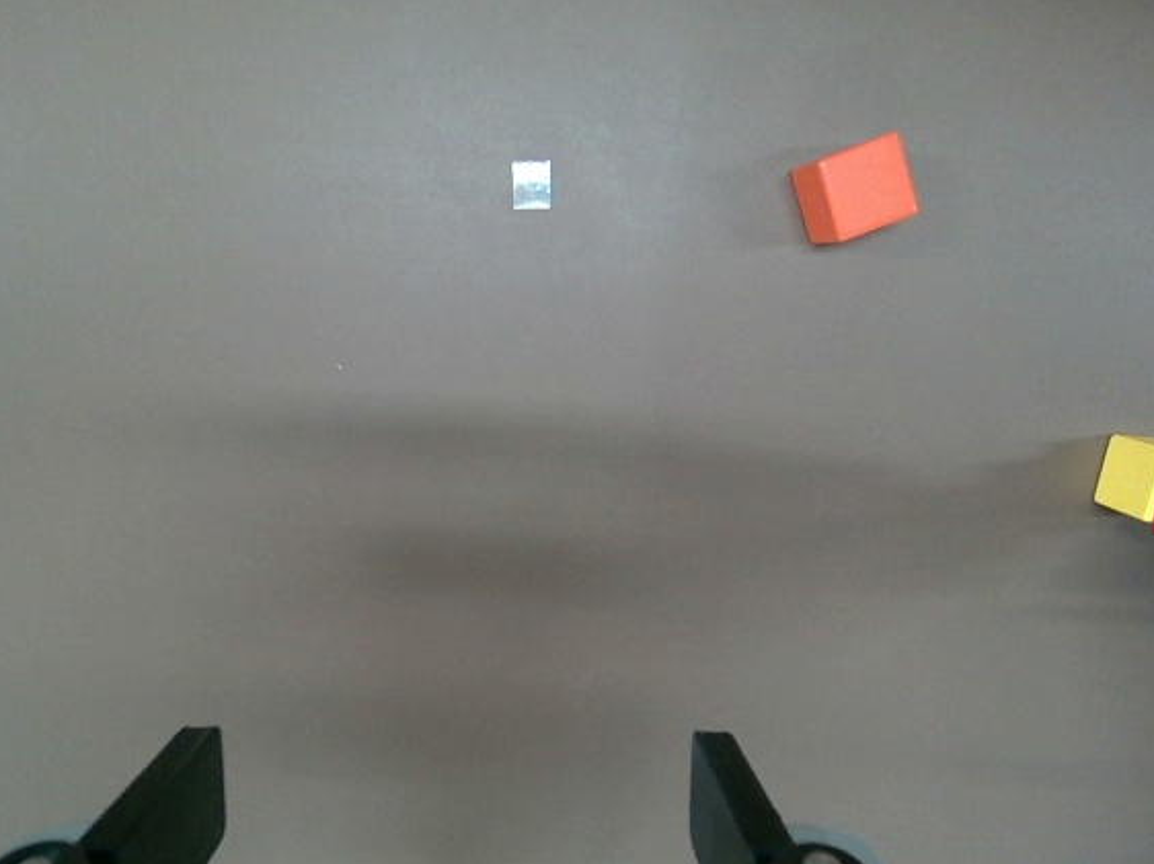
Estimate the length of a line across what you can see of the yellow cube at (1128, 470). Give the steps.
True size: about 5.2 cm
Endpoints: (1125, 514), (1132, 436)
Apparent size = sqrt((1132 - 1125)^2 + (514 - 436)^2) = 78 px
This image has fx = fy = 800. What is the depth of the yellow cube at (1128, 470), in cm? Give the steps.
Depth = focal length * true size / apparent size = 800 * 5.2 / 78 = 53.3 cm
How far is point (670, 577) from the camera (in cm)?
56.5
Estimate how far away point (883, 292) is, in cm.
52.1
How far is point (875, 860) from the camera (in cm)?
61.6
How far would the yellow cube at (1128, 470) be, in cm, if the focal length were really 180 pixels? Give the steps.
Depth = focal length * true size / apparent size = 180 * 5.2 / 78 = 12.0 cm
